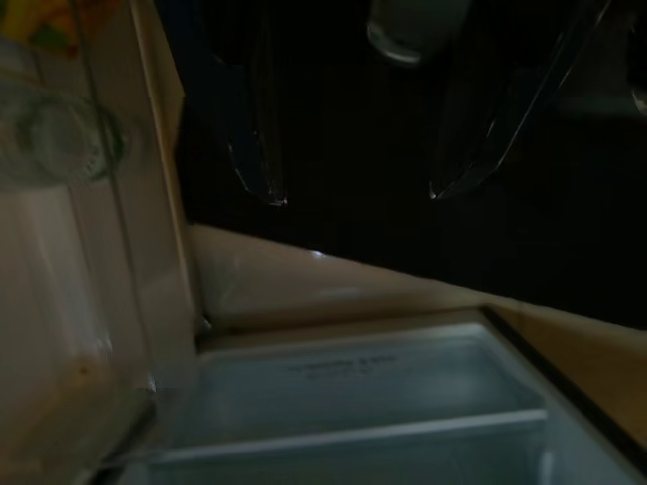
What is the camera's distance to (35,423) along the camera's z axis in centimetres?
31.9

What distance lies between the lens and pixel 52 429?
31.9cm

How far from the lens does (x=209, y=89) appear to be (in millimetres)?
69

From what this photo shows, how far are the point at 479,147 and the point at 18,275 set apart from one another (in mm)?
371

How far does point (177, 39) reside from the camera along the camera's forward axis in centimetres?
6.1

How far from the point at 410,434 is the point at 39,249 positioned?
1.337ft

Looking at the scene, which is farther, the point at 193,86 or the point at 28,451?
the point at 28,451

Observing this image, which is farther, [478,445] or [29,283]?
[478,445]

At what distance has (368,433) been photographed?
17.20 inches

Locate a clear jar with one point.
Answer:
(61, 137)

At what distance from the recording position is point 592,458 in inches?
14.59

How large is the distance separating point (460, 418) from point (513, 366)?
13.3 cm

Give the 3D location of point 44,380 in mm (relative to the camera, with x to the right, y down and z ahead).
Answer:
(-237, 112, 340)

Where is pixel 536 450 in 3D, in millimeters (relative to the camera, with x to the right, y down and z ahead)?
(239, 224, 444)

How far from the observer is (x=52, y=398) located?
13.49 inches

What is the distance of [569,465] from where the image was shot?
1.334 feet

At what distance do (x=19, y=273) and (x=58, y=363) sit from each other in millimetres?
89

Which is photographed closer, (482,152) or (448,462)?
(482,152)
